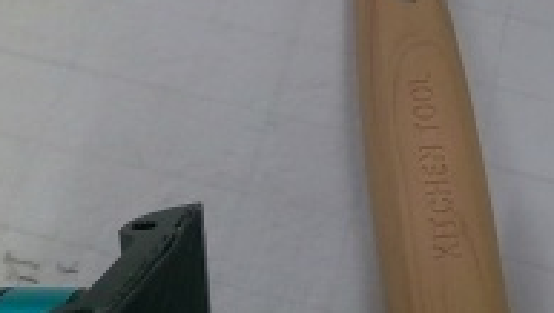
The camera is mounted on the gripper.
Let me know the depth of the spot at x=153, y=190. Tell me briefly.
The camera sees the spot at x=153, y=190 at a depth of 13.9cm.
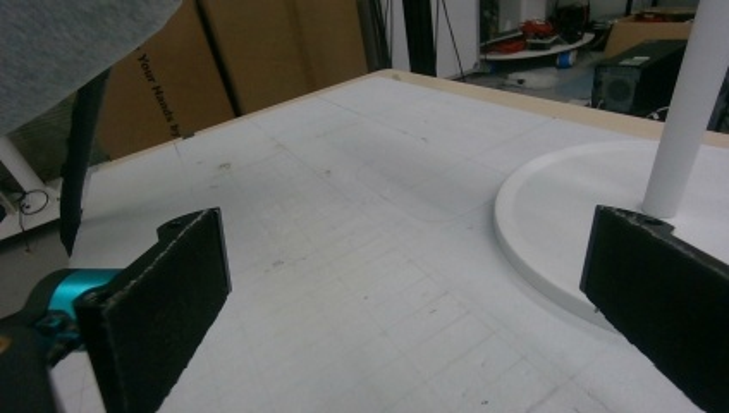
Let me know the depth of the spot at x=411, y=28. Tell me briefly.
The camera sees the spot at x=411, y=28 at a depth of 137.5cm.
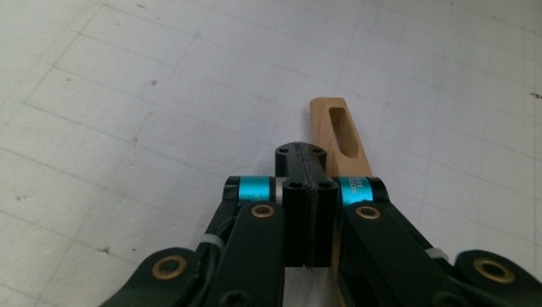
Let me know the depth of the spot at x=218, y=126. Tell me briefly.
The camera sees the spot at x=218, y=126 at a depth of 11.7cm.
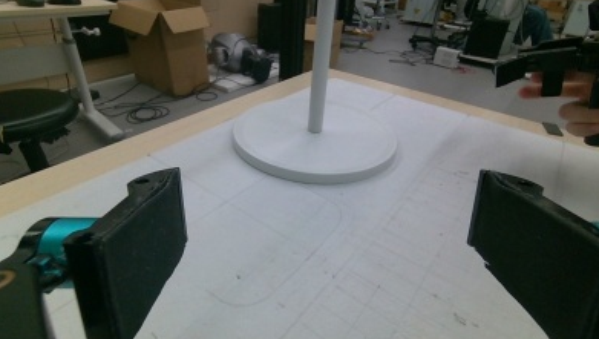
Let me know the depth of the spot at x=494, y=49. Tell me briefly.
The camera sees the spot at x=494, y=49 at a depth of 312.8cm.
